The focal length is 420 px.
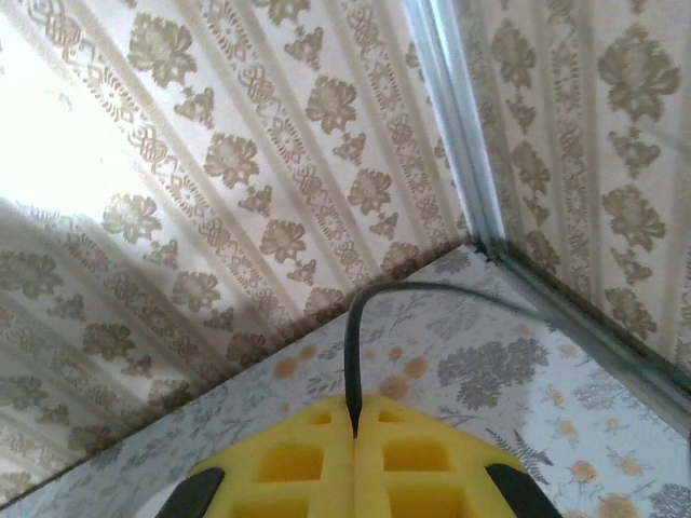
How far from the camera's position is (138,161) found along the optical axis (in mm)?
482

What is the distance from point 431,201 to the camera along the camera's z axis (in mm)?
641

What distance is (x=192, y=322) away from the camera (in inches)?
24.07

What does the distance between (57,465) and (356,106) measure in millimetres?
714

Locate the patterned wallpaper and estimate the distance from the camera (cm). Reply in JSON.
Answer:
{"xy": [216, 162], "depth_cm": 51.1}

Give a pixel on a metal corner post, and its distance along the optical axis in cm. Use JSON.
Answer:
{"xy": [454, 119], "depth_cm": 55.4}

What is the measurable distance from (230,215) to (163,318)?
0.18 metres

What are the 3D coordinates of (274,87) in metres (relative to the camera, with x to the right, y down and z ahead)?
(-0.086, -0.199, 0.489)

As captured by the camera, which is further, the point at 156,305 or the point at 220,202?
the point at 156,305

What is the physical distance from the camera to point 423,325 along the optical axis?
0.59 meters

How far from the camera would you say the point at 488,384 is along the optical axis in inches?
19.28

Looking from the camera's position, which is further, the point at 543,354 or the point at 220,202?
the point at 220,202

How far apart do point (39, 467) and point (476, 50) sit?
860 mm

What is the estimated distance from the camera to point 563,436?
41.8cm

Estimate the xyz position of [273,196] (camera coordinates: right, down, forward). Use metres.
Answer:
(-0.099, -0.081, 0.557)

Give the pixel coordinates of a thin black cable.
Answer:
(353, 340)

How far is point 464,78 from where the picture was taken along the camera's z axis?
51.6cm

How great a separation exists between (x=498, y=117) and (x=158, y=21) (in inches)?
15.23

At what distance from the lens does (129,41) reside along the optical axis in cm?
42.2

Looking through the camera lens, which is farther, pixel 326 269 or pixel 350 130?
pixel 326 269
